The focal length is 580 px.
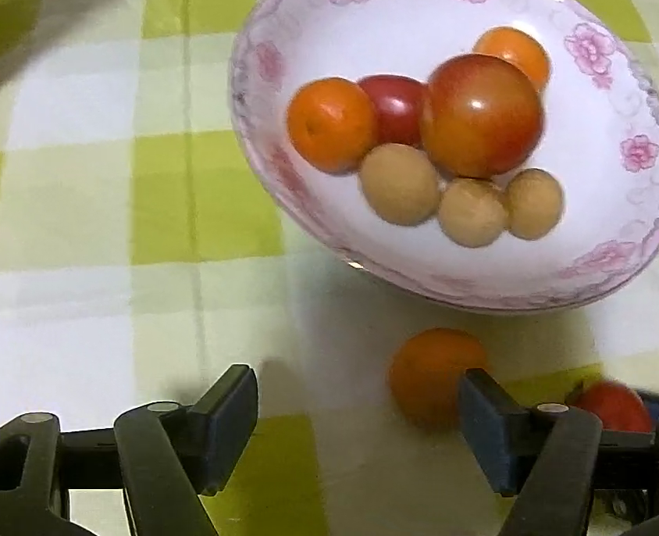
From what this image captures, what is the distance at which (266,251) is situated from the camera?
0.20 m

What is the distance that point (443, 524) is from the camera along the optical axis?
0.17 meters

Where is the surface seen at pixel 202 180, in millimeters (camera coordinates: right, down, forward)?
(-47, -32, 213)

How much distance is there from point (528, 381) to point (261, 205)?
0.12 meters

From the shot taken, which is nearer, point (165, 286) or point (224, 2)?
point (165, 286)

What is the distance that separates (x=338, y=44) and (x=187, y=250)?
0.354 ft

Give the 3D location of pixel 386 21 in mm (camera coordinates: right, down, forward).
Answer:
(25, -110, 244)

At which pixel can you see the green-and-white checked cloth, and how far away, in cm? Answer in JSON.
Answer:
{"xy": [51, 201], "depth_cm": 20.0}

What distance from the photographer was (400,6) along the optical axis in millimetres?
246

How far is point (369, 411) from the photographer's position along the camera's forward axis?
0.605ft

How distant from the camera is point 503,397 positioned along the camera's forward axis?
120 mm

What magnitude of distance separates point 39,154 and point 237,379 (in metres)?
0.14

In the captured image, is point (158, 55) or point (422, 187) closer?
point (422, 187)

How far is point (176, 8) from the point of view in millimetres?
248

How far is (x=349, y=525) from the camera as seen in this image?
0.548 ft

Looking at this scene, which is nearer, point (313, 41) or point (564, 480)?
point (564, 480)

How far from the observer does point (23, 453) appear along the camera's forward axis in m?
0.08

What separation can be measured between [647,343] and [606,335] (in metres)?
0.02
